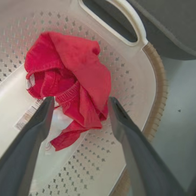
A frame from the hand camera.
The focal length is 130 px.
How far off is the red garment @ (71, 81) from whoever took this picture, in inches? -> 8.3 in
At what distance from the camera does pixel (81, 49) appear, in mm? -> 193 mm
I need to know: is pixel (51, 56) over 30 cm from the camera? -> No
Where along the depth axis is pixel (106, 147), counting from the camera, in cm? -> 21.4 cm
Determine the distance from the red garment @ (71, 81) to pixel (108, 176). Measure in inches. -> 5.6 in
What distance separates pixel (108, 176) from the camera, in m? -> 0.175 m
